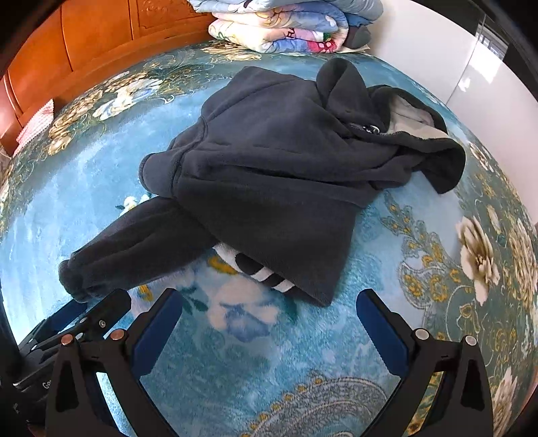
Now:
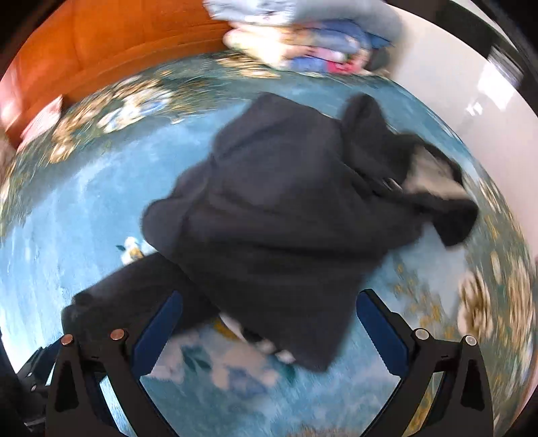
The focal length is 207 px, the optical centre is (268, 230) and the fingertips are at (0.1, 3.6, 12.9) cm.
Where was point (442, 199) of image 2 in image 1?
[422, 138]
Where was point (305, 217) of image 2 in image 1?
[292, 151]
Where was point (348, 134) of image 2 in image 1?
[326, 91]
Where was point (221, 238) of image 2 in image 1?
[214, 171]
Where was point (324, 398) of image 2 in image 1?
[331, 337]
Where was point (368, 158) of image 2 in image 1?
[346, 108]
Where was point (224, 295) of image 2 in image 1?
[221, 223]
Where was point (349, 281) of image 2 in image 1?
[343, 213]
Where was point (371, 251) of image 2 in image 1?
[361, 188]
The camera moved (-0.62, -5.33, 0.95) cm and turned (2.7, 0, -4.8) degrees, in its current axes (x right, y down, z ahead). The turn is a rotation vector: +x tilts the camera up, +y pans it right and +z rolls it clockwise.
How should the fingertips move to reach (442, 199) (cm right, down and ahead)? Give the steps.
Same point in image 1: (422, 138)
Lens distortion: too large to triangulate
Depth by eye ≈ 19.7 cm
Right of the camera ≈ 23.0 cm
Down from the camera ≈ -4.1 cm
Offset = (right, down, depth) − fingertips = (23.0, -4.1, 19.7) − (0.1, 3.6, 12.9) = (22.9, -7.7, 6.8) cm
Between the fingers? no
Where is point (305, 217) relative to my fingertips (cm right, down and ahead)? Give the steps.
Same point in image 1: (292, 151)
Lens distortion: too large to triangulate
Depth by eye ≈ 16.8 cm
Right of the camera = (x − centre x) × depth / focal length = (305 − 268) × 16.8 / 207 = 3.0 cm
Down from the camera = (y − centre y) × depth / focal length = (217 − 230) × 16.8 / 207 = -1.1 cm
Offset = (right, down, depth) − fingertips = (3.0, -1.1, 16.8) − (0.1, 3.6, 12.9) = (2.9, -4.7, 3.9) cm
Between the fingers? no
